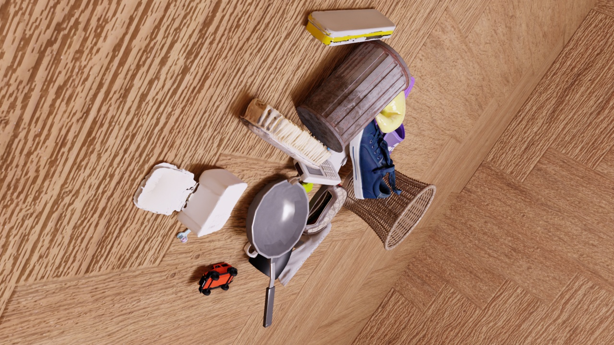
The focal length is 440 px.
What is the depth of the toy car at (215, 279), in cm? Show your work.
Edge pixels: (226, 262), (206, 295)
True size across the view ~ 8.4 cm
Size in the image = sqrt((226 - 206)**2 + (295 - 262)**2) = 39 px
Depth = focal length * true size / size in the image = 440 * 8.4 / 39 = 94.8 cm
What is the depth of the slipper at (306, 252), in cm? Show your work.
Edge pixels: (329, 223), (280, 282)
True size across the view ~ 21.0 cm
Size in the image = sqrt((329 - 280)**2 + (282 - 223)**2) = 77 px
Depth = focal length * true size / size in the image = 440 * 21.0 / 77 = 120.0 cm
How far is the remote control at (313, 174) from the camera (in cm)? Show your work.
Edge pixels: (293, 159), (340, 181)
True size across the view ~ 11.6 cm
Size in the image = sqrt((340 - 293)**2 + (181 - 159)**2) = 52 px
Depth = focal length * true size / size in the image = 440 * 11.6 / 52 = 98.2 cm
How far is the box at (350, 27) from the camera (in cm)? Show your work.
Edge pixels: (306, 29), (395, 25)
True size across the view ~ 15.8 cm
Size in the image = sqrt((395 - 306)**2 + (29 - 25)**2) = 89 px
Depth = focal length * true size / size in the image = 440 * 15.8 / 89 = 78.1 cm
